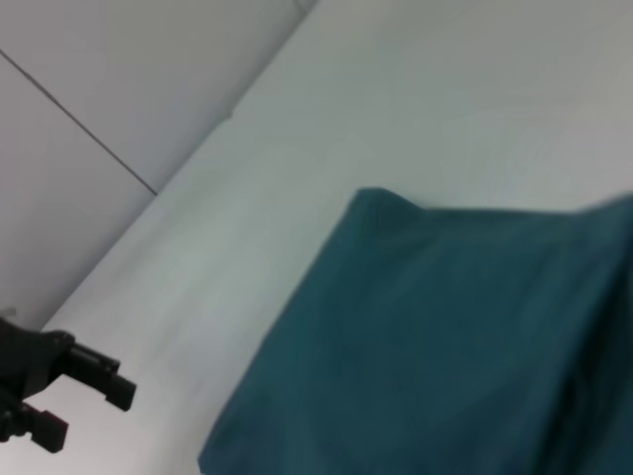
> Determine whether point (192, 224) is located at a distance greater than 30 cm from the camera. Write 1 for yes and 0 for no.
1
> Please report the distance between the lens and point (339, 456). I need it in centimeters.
37.7 cm
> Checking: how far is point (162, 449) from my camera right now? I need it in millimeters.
486 mm
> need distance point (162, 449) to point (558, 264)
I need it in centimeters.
33.5 cm
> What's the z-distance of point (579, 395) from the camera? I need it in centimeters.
30.7 cm
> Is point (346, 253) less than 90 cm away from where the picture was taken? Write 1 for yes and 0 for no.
1
